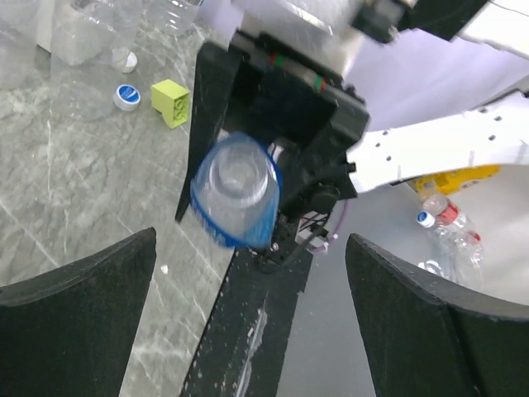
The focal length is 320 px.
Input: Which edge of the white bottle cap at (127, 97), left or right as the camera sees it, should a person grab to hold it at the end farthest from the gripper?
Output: left
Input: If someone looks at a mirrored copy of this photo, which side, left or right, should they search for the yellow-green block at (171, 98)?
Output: right
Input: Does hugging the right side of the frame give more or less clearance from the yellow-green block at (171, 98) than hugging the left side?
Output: more
